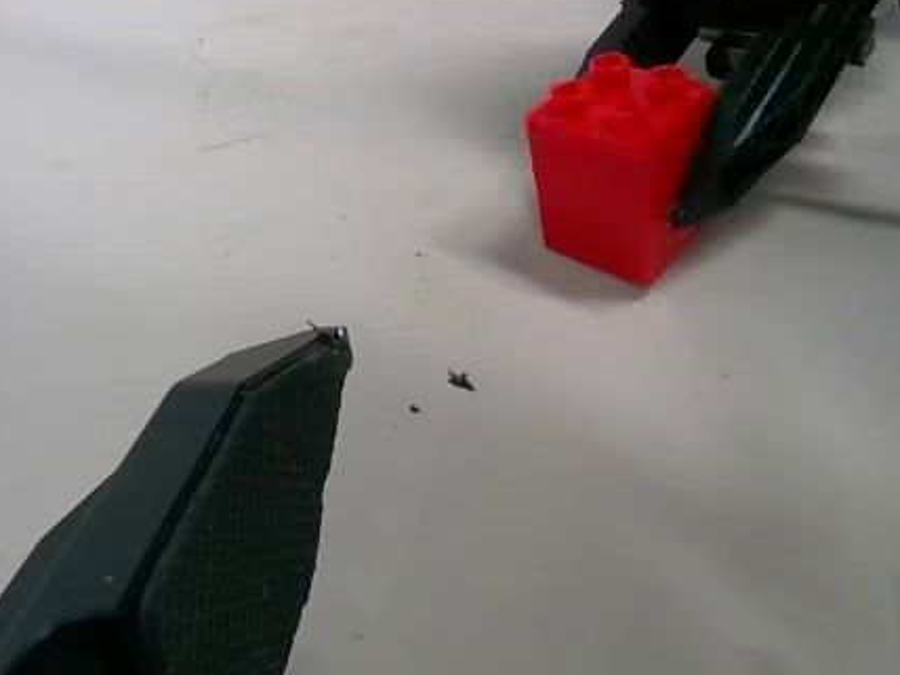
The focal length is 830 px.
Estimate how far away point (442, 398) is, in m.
0.183
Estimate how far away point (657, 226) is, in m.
0.188
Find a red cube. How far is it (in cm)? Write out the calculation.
Location: (615, 137)
Endpoints: (599, 268), (628, 59)
Apparent size = √((628 − 599)² + (268 − 59)²) = 211 px
True size ≈ 4.8 cm
Distance from the camera = focal length × true size ÷ apparent size = 830 × 4.8 ÷ 211 = 18.9 cm
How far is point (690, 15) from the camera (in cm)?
23.2
